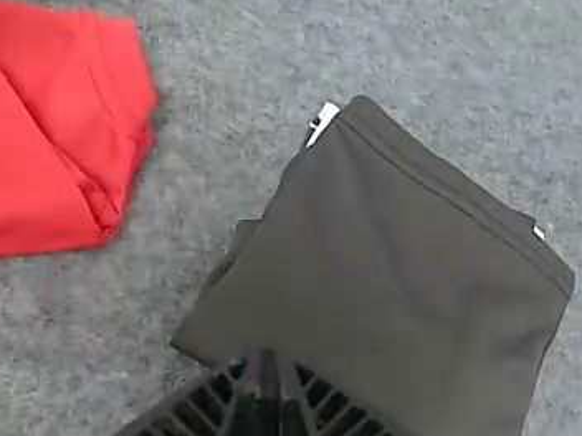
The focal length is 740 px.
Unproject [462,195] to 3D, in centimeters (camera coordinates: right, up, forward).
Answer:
(8.7, 1.1, 37.5)

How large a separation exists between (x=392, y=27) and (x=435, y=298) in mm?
210

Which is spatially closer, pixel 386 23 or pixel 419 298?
pixel 419 298

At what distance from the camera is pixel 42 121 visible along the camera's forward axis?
1.090 feet

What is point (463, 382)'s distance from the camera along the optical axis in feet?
1.104

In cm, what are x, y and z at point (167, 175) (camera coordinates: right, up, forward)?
(-6.0, 2.1, 37.1)

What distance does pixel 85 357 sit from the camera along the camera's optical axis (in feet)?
1.044

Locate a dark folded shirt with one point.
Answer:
(400, 268)

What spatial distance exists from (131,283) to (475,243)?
16.6cm

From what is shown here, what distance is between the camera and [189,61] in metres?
0.405

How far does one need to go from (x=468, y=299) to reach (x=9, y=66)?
0.769 feet

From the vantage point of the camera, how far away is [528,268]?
0.366 metres

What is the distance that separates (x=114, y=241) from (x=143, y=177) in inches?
1.48

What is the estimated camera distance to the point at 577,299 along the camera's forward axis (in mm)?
455

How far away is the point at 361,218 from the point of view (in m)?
0.353

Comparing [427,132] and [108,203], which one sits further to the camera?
[427,132]

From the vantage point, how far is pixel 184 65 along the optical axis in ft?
1.320

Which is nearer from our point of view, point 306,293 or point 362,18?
point 306,293
